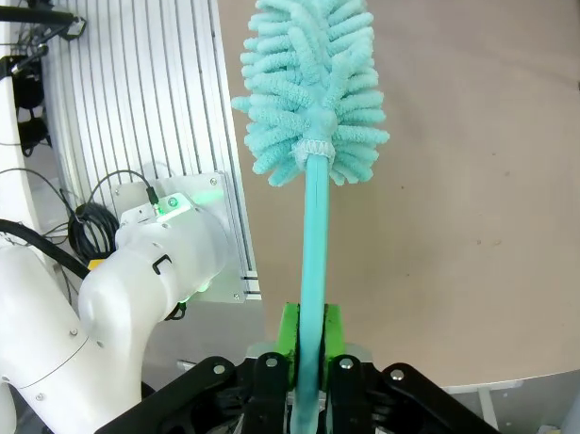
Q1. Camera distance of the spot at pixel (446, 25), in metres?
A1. The camera is 0.269 m from the spot at pixel (446, 25).

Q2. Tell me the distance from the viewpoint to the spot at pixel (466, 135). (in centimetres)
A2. 29.9 cm.

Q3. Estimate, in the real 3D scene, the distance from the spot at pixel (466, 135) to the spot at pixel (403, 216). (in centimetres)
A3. About 10.7 cm.

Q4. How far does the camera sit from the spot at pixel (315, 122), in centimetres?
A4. The camera is 14.2 cm from the spot at pixel (315, 122).

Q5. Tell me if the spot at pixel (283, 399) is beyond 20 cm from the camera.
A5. No.

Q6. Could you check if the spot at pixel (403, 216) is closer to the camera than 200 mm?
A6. No.

